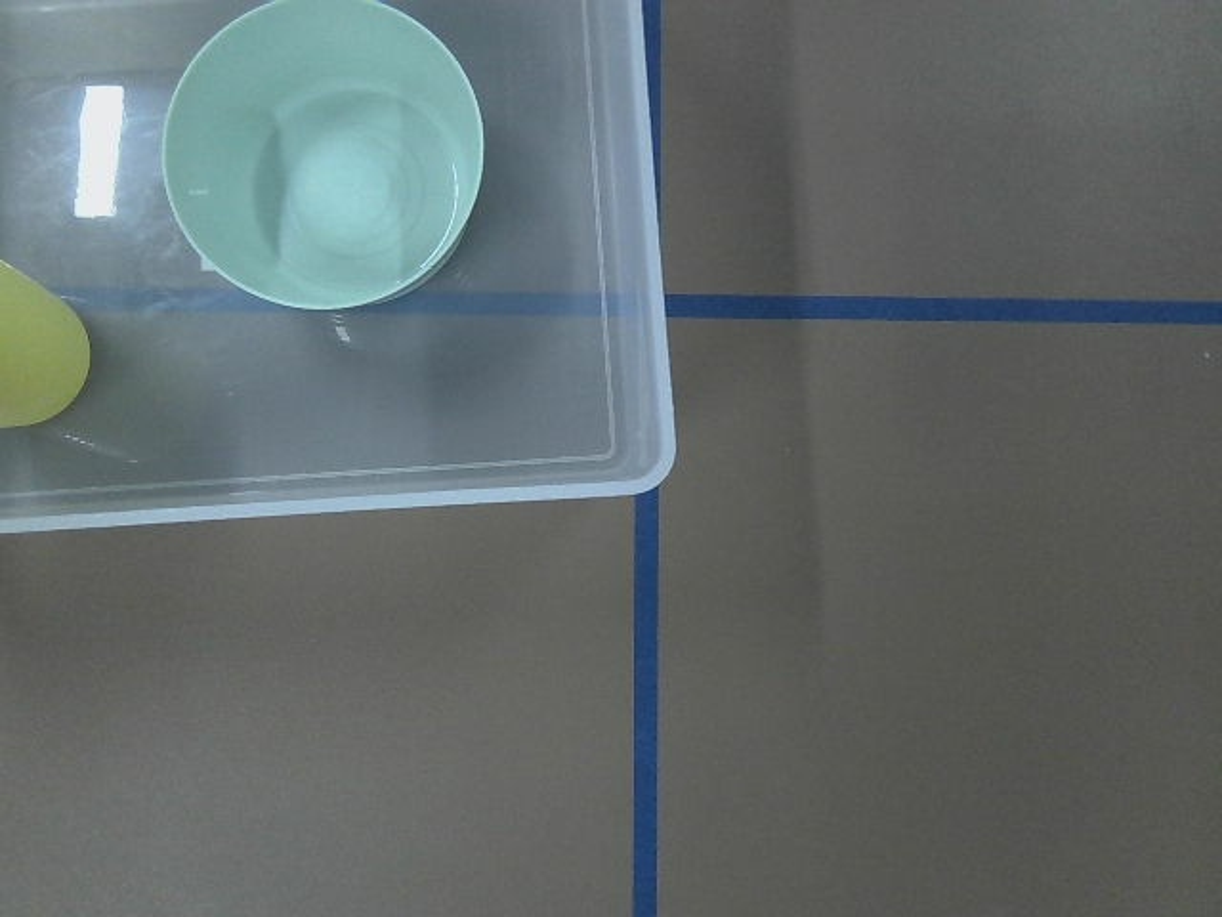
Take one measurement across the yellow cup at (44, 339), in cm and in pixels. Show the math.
Physical size ≈ 5.1 cm
Endpoints: (44, 289), (44, 419)
Apparent size = 419 − 289 = 130 px
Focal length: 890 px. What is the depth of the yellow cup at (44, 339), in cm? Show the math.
Distance from the camera = focal length × physical size / apparent size = 890 × 5.1 / 130 = 34.9 cm
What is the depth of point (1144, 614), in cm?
37.3
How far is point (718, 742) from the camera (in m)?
0.366
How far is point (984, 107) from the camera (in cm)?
38.1
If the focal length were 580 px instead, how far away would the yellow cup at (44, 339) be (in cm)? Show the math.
Distance from the camera = focal length × physical size / apparent size = 580 × 5.1 / 130 = 22.8 cm
